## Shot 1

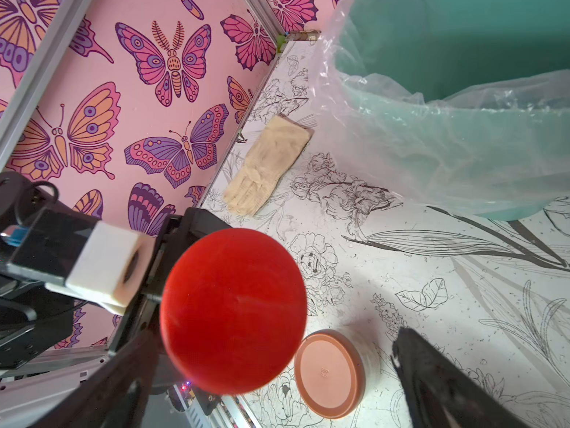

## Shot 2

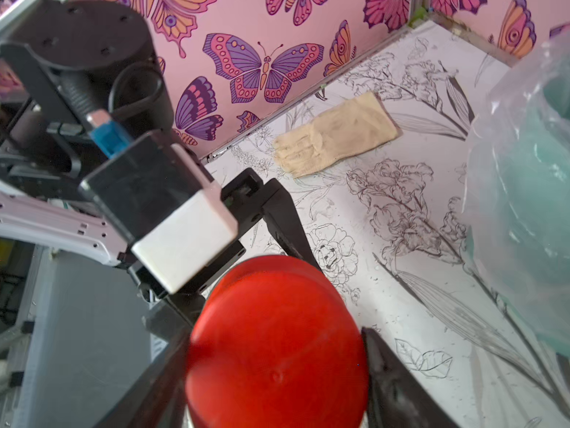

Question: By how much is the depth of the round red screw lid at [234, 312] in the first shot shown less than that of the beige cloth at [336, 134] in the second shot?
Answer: 42.5cm.

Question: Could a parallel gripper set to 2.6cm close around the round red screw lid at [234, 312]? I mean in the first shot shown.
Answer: No.

